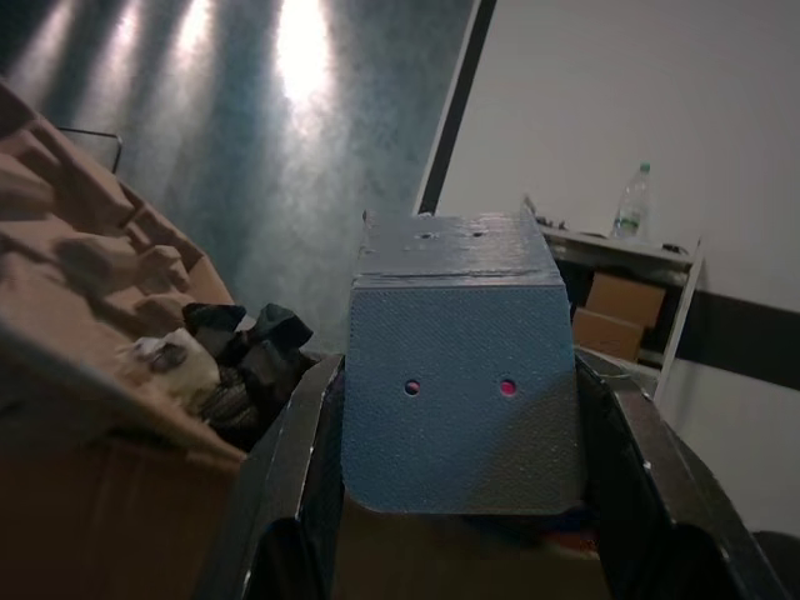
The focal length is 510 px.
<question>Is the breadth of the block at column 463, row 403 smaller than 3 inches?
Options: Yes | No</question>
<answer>Yes</answer>
